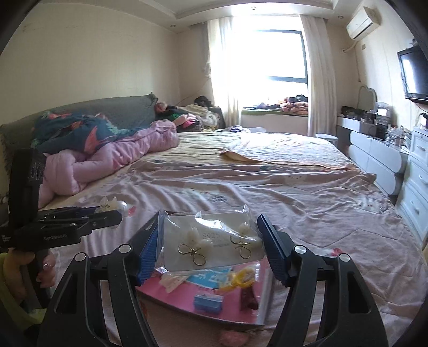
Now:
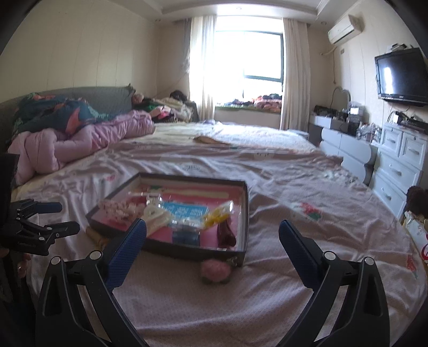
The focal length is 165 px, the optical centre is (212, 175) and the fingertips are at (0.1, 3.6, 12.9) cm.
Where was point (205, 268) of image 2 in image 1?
[223, 338]
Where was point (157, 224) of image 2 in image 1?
[178, 280]
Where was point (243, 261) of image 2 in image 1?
[262, 327]
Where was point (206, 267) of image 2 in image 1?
[224, 337]
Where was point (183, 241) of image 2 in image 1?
[204, 309]
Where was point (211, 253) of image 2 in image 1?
[231, 323]
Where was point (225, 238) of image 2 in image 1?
[248, 304]
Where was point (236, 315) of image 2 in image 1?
out of view
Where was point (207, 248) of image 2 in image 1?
[227, 320]
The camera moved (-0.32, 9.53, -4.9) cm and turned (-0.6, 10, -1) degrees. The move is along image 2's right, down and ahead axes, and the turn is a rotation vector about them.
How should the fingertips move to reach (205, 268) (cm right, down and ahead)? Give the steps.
Same point in image 1: (223, 338)
Lens distortion: too large to triangulate
Depth: about 18.6 cm
Right of the camera: about -0.9 cm
Down from the camera: about 12.0 cm
Offset = (right, down, depth) - fingertips = (-0.9, 12.0, 18.6) - (0.1, 3.6, 12.9) = (-1.0, 8.4, 5.7) cm
Is that point where the fingertips would close? no
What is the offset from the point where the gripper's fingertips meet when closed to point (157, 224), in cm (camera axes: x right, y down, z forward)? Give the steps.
Same point in image 1: (178, 280)
Lens distortion: too large to triangulate
Depth: about 27.8 cm
Right of the camera: about -9.9 cm
Down from the camera: about 8.8 cm
Offset = (right, down, depth) - fingertips = (-9.9, 8.8, 27.8) - (0.1, 3.6, 12.9) = (-10.0, 5.2, 14.9) cm
Is that point where the fingertips would close? no
